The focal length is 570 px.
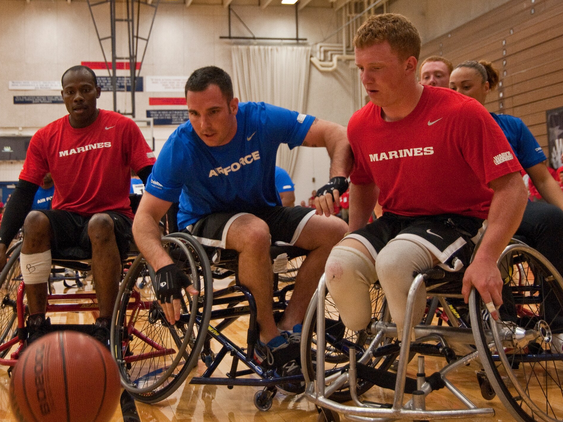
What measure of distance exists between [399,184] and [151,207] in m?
1.02

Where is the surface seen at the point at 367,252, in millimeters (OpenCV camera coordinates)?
(270, 130, 1794)

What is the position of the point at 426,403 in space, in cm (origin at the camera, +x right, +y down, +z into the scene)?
(55, 73, 215)

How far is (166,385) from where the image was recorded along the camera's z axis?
208 cm

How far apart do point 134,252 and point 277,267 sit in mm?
893

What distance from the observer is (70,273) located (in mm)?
7102

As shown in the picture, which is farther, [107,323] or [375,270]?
[107,323]

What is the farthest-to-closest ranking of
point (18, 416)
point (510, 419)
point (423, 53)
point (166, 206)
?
point (423, 53), point (166, 206), point (510, 419), point (18, 416)

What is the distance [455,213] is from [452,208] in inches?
0.8

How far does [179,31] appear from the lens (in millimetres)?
14755

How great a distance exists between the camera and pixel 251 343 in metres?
2.07

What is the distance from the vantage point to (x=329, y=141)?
229 cm

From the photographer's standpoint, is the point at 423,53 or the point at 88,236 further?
the point at 423,53

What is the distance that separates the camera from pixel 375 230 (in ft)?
6.24

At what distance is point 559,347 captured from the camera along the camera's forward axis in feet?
6.91

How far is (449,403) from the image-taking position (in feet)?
6.99

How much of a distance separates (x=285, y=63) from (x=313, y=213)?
43.6 feet

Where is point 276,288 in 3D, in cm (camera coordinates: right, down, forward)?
(-2, 34, 246)

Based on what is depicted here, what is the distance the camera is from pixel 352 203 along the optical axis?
217 cm

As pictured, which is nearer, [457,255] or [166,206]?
[457,255]

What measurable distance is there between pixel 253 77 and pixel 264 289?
1330cm

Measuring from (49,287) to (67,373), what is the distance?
322cm

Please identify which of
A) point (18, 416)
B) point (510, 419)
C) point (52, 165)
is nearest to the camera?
point (18, 416)
